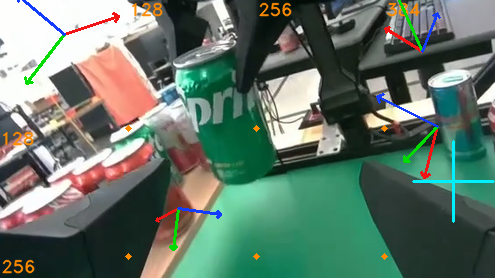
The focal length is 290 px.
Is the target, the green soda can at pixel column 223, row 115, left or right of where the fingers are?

left

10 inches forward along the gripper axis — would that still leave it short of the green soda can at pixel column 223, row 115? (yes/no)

no

